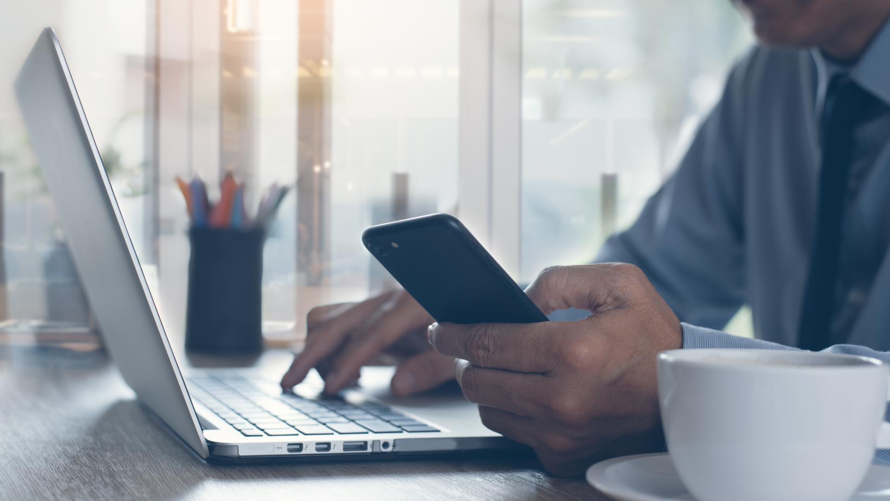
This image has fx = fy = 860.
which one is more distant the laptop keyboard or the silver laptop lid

That's the laptop keyboard.

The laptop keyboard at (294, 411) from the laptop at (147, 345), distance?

roughly 4.1 in

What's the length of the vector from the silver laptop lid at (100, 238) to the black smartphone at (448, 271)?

About 6.8 in apart.

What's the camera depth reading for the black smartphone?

Its depth is about 14.1 in.

